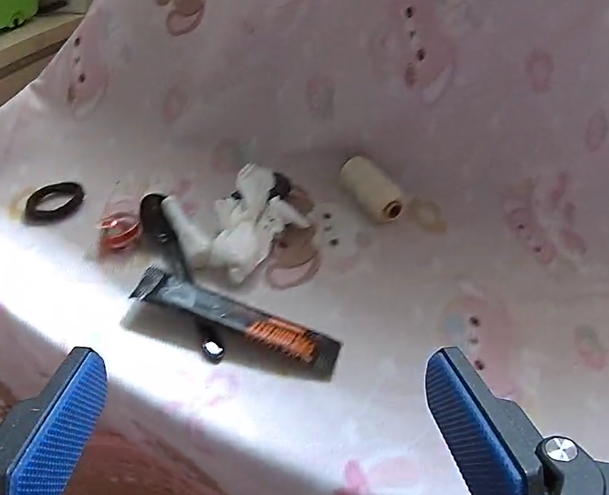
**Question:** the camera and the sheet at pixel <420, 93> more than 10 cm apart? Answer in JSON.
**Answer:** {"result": true}

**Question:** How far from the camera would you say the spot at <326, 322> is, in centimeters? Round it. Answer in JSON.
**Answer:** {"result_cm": 23}

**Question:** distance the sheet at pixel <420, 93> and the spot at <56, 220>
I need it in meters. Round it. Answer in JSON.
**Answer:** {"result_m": 0.24}

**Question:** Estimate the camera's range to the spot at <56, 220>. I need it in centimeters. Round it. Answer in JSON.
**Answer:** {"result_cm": 26}

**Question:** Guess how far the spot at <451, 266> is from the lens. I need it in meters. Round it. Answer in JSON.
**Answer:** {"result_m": 0.27}

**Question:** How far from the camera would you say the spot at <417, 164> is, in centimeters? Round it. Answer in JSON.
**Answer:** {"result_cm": 31}

